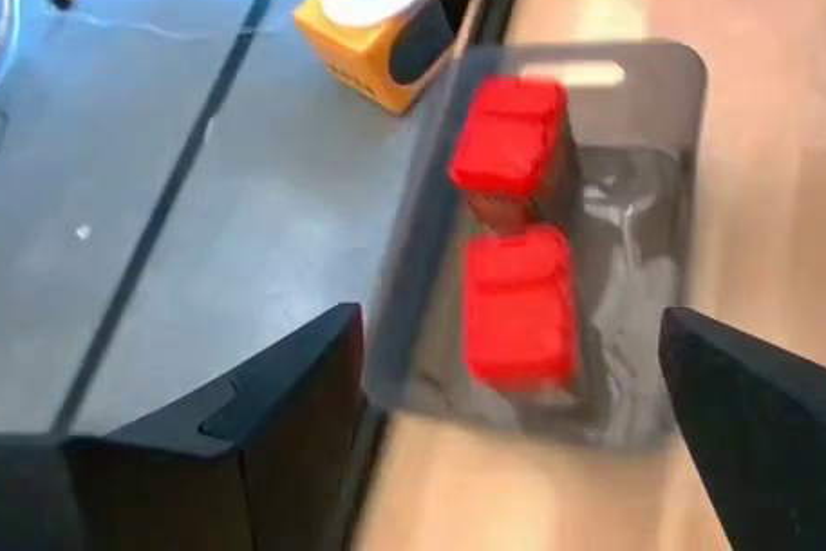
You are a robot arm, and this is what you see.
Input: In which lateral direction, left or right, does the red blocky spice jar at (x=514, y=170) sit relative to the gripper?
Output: Right.
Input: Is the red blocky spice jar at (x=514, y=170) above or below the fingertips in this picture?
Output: Above.
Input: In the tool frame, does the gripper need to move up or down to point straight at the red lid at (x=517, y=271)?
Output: Down.
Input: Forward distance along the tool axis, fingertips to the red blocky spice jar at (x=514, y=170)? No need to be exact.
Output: 7 inches.
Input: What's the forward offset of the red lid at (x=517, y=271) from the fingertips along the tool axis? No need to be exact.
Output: 5 inches.
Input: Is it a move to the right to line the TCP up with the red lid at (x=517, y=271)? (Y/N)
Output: Y.
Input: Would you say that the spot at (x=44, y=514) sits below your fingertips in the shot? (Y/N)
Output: Y.
